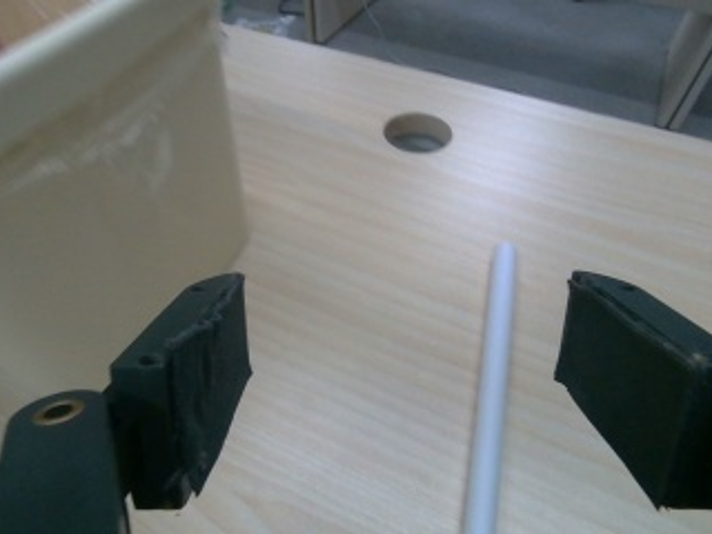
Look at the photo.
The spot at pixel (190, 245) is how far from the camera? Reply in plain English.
About 22.8 centimeters from the camera.
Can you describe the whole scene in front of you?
My two dark gripper fingers are open above a light wood-grain tabletop, with a pale, slender rod lying between them. A cream-coloured container stands on the left, and there is a round hole in the tabletop further back. Beyond the table's edge is a grey floor.
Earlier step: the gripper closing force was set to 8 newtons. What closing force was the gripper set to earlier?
8 newtons
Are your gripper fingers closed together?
No, they're apart.
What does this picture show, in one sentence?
It shows an open black gripper over a light wooden table with a thin pale rod on it and a cream container to the left.
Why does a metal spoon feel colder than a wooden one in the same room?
Metal conducts heat away from your hand faster than wood does.
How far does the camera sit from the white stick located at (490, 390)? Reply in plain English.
It's roughly 22.1 centimeters from the lens.
